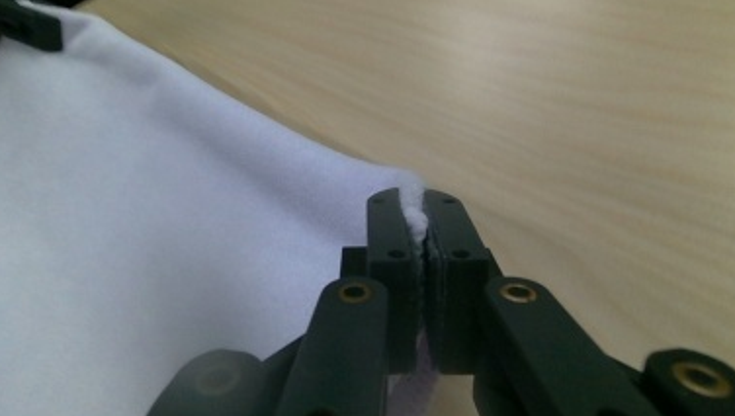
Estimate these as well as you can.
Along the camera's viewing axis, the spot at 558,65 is 229 mm out.
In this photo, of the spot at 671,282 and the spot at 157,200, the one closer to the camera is the spot at 671,282.
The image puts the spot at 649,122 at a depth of 190 mm.
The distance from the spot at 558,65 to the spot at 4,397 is 301 mm.
